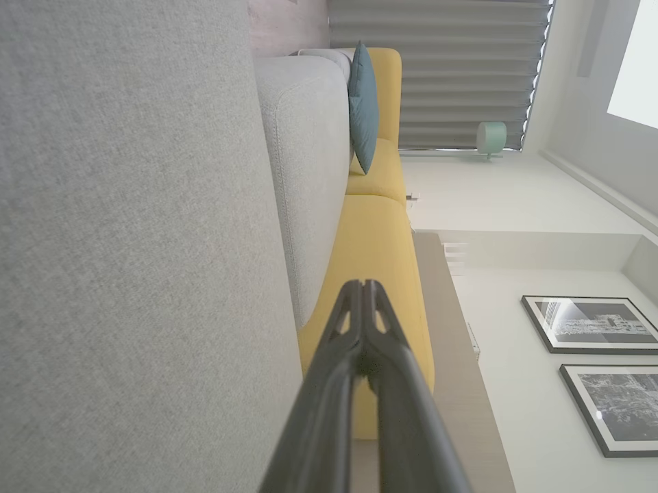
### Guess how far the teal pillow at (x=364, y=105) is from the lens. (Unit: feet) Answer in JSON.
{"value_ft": 5.4}

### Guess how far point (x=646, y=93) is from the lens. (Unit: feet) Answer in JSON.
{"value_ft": 6.8}

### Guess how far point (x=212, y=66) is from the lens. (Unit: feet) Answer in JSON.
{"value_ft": 0.9}

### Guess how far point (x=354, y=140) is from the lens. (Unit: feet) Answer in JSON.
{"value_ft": 5.7}

